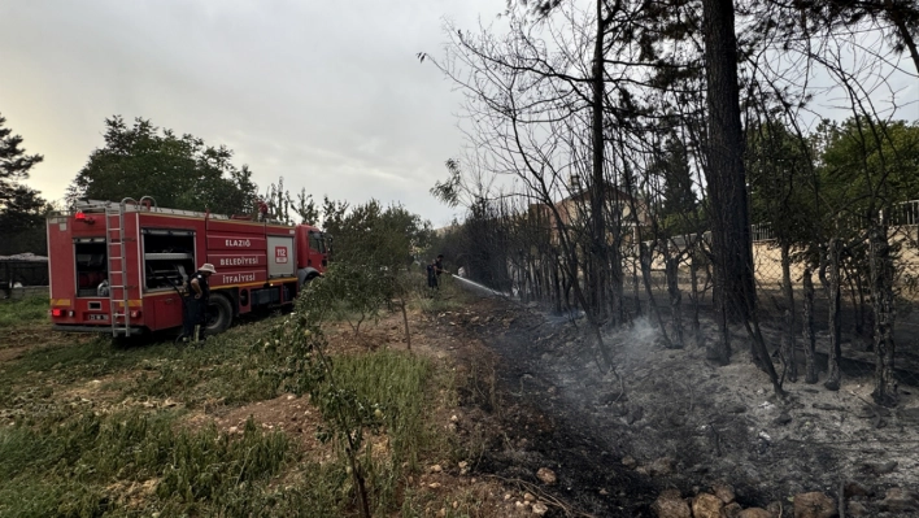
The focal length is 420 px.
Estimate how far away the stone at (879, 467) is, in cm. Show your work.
Opposite edges: (860, 466), (898, 464)
Real size ≈ 21.7 cm
Size in pixels = √((898 - 860)² + (466 - 464)²) = 38 px
Distance from the camera = focal length · real size / size in pixels = 420 · 21.7 / 38 = 239.8 cm
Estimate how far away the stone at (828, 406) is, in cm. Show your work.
Opposite edges: (811, 406), (845, 408)
Real size ≈ 24.1 cm
Size in pixels = √((845 - 811)² + (408 - 406)²) = 34 px
Distance from the camera = focal length · real size / size in pixels = 420 · 24.1 / 34 = 297.7 cm
